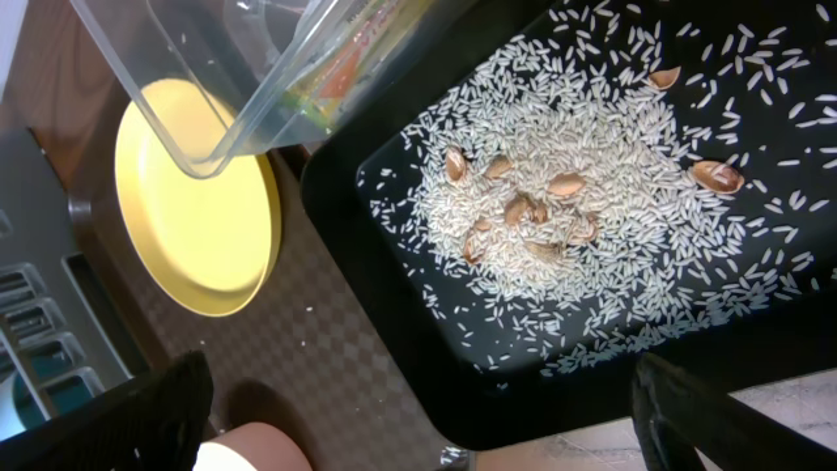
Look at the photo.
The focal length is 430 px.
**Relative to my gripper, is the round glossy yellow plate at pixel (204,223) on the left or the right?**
left

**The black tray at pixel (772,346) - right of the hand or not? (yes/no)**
yes

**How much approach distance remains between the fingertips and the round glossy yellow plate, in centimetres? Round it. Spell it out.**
twenty-five centimetres

